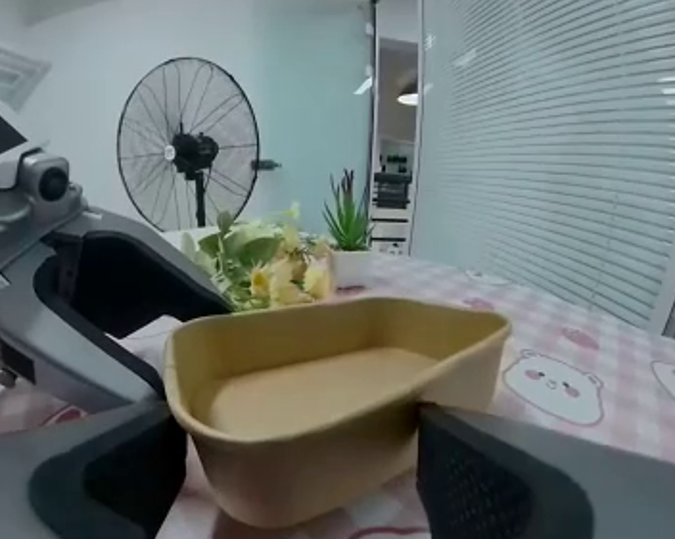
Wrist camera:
| the surface at [558, 187] compared to the surface at [407, 394], nearer | The surface at [407, 394]. |
| the surface at [453, 198] camera depth | 1.102 metres. |
| which farther the surface at [501, 165] vs the surface at [73, 344] | The surface at [501, 165]. |
| the surface at [58, 173] camera distance | 0.111 metres. |
| dist the surface at [501, 165] to the surface at [73, 344] | 1.022 metres. |
| dist the surface at [558, 187] to the surface at [453, 198] | 0.500 metres. |
| viewer distance to the surface at [445, 338] | 0.137 metres. |
